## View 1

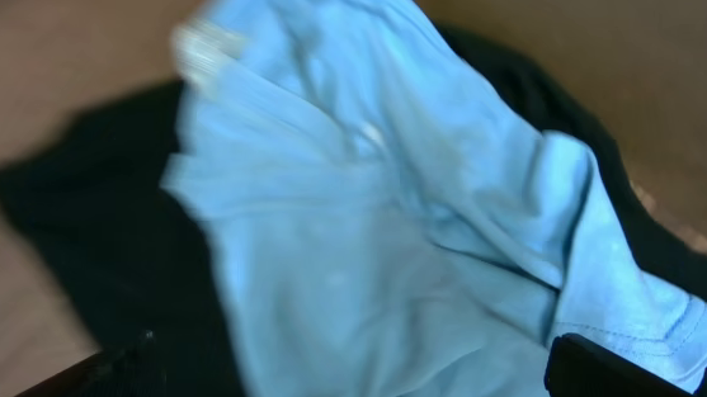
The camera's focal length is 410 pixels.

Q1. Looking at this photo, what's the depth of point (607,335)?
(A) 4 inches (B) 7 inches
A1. B

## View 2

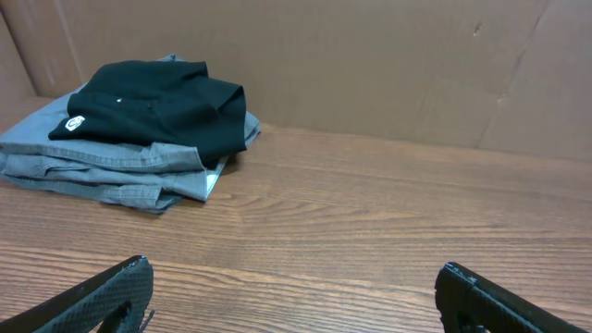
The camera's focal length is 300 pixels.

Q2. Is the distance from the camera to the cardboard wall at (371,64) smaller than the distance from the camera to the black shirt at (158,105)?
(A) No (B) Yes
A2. A

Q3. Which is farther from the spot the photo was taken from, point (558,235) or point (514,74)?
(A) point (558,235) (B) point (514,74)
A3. B

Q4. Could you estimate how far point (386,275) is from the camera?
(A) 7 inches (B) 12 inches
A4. B

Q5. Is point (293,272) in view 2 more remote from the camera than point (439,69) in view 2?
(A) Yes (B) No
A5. B

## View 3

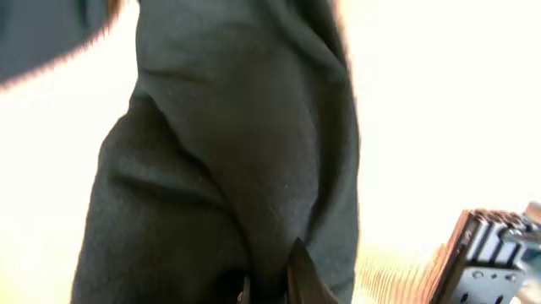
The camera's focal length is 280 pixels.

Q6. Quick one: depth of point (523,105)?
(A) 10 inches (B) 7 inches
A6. A

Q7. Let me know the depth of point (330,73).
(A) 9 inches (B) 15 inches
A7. A

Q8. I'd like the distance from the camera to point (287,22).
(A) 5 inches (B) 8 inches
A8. B

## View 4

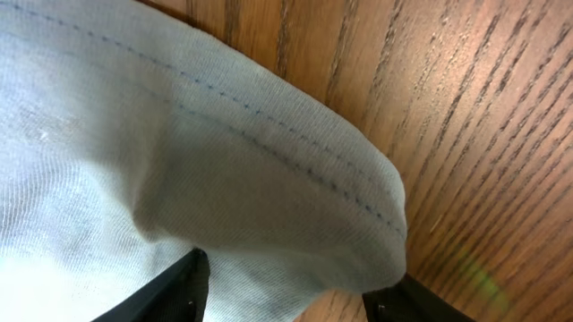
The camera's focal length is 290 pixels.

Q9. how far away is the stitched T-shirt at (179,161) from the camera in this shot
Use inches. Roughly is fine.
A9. 3 inches.

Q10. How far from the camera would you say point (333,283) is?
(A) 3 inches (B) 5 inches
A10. A

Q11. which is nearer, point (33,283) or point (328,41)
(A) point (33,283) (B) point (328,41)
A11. B

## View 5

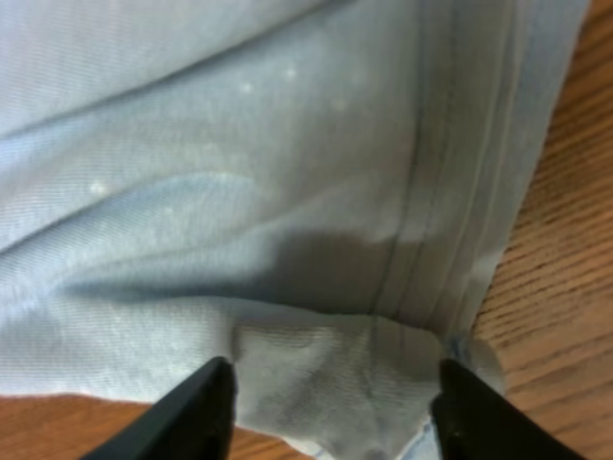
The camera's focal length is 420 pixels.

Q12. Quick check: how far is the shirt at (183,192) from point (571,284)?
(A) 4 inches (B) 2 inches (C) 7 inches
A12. A

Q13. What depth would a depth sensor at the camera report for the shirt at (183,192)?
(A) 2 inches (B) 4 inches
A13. B

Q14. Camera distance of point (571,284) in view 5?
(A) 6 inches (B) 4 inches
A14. B

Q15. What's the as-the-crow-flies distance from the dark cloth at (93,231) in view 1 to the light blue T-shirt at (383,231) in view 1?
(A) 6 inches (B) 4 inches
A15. A

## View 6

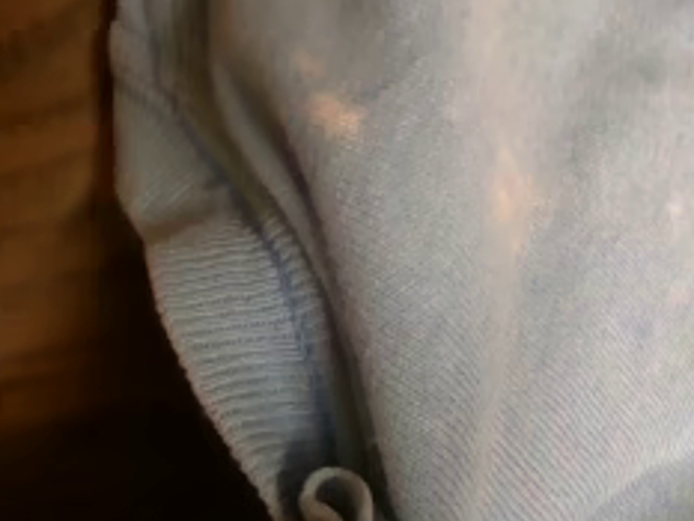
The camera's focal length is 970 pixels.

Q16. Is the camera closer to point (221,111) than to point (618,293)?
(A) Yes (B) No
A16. A

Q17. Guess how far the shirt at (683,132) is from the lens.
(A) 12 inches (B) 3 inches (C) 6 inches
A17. C

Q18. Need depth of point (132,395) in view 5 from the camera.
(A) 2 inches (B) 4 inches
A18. B

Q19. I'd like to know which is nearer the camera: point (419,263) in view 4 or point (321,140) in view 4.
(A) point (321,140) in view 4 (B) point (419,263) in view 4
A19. A

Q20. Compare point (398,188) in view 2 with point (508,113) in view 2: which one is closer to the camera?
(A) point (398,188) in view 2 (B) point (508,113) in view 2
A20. A

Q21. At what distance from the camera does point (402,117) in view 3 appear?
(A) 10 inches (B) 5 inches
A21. A

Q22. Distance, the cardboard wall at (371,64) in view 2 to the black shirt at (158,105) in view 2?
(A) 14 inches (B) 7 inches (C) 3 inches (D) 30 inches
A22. A

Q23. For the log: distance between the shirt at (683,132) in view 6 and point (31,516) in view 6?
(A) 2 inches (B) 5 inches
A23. B

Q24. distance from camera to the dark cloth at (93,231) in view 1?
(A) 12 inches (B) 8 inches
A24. B

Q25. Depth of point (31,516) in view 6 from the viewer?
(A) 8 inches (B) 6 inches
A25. B

